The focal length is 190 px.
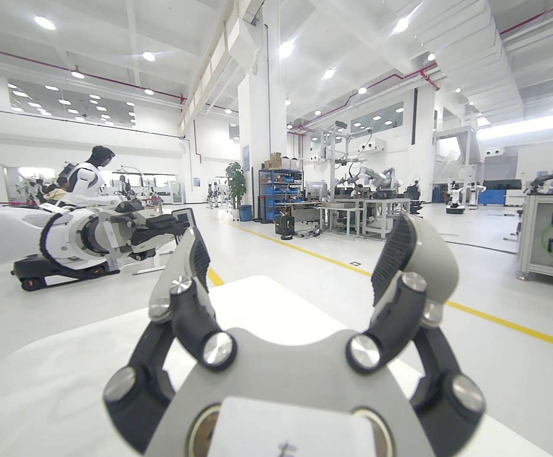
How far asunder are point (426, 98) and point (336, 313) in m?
6.720

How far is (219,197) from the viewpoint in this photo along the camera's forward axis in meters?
6.724

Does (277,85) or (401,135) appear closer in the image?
(277,85)

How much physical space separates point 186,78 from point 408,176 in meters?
7.501

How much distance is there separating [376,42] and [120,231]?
17.588 ft

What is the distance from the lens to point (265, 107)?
4.865 meters

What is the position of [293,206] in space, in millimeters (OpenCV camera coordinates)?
(13, -179, 4584)

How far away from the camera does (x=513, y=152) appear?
210.04 inches

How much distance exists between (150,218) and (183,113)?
8265 mm

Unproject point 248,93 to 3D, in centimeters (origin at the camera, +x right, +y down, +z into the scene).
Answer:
(-108.2, -293.3, 467.2)

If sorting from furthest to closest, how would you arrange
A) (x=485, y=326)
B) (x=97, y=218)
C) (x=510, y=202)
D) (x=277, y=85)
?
1. (x=510, y=202)
2. (x=277, y=85)
3. (x=485, y=326)
4. (x=97, y=218)

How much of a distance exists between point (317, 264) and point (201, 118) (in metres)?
6.714

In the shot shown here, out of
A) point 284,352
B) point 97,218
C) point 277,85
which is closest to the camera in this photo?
point 284,352

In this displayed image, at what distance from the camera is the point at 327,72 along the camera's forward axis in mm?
5104

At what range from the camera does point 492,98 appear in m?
5.056

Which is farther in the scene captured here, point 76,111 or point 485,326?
point 76,111

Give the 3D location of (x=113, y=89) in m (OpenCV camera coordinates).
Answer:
(-5.573, -3.851, 5.986)

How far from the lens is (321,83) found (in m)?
5.459

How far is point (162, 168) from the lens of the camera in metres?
6.599

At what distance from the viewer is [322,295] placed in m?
1.873

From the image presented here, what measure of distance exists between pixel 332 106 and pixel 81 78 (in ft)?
24.429

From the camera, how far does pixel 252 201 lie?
525.5cm

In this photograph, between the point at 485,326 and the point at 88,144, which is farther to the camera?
the point at 88,144
